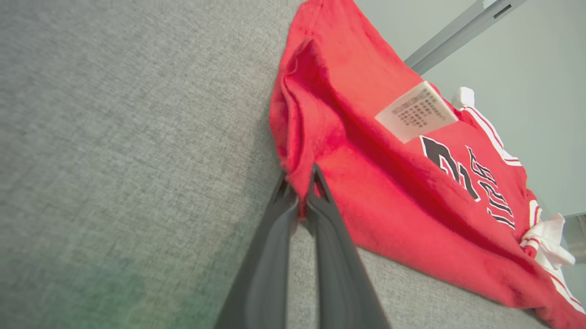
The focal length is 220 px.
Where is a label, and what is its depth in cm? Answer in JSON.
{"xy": [418, 113], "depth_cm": 11.8}
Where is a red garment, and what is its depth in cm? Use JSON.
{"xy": [415, 220], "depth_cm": 14.4}
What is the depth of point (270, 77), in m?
0.134
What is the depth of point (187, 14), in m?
0.122
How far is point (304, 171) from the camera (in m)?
0.093
